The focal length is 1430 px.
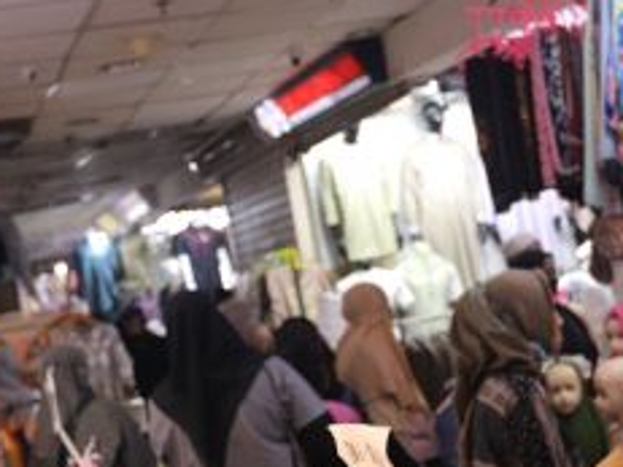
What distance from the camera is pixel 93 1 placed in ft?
25.1

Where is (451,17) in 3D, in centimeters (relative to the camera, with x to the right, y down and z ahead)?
(90, -138, 911)

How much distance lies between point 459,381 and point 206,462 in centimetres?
84

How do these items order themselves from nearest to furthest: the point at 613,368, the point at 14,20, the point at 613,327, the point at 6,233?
the point at 613,368, the point at 613,327, the point at 14,20, the point at 6,233

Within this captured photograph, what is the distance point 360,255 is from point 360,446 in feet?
29.4

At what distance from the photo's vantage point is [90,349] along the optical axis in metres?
7.86

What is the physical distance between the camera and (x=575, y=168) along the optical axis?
638cm

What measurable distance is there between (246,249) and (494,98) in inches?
324

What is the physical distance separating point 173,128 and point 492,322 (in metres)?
9.74

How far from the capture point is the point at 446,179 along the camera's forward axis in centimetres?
993

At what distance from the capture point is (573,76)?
20.7 feet

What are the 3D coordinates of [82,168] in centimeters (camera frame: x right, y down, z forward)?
(-253, -72, 1621)

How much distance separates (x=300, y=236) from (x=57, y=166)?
13.7ft

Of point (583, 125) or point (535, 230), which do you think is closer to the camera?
point (583, 125)

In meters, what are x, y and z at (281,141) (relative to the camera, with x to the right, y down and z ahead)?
(-0.25, -0.79, 12.32)

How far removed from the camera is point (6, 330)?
29.2 ft

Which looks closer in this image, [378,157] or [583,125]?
[583,125]

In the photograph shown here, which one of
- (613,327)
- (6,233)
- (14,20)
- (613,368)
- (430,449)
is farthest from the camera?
(6,233)

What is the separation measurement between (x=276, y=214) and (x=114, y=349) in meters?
5.48

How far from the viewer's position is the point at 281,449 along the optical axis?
4589 millimetres

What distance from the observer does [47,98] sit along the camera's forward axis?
10.7 metres

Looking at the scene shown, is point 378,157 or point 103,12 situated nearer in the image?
point 103,12

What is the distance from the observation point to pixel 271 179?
1334cm
